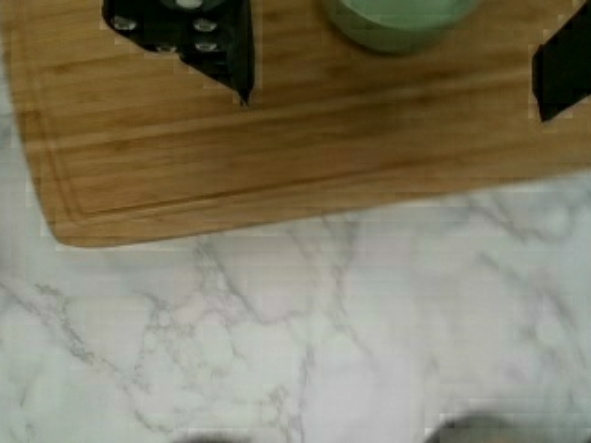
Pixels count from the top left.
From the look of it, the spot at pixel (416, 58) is 0.40 metres from the camera.
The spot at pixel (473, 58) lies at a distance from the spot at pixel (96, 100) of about 0.26 metres.
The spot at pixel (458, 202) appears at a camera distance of 0.41 metres.
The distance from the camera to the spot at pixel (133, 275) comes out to 0.40 metres.
